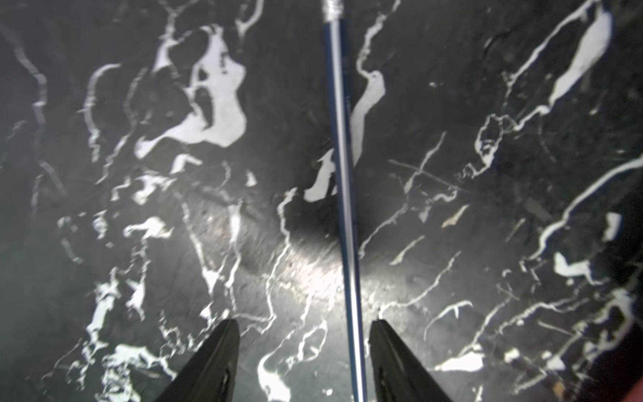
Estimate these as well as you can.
What's the distance to the surface at (588, 63) from the camera position? Looks like 8.7 centimeters.
The surface at (420, 334) is how far from the dark blue pencil at pixel (343, 179)? roughly 8.2 centimeters
What distance separates the tabletop at pixel (77, 227) from the camera? Estimated at 10.7 centimeters.
How far is the tabletop at pixel (77, 227) away from the surface at (226, 187)? It's about 7.7 centimeters.
If you measured straight from the surface at (268, 373) to the surface at (491, 77) with a ruler, what would you get? Around 16.0 centimeters, point to point.
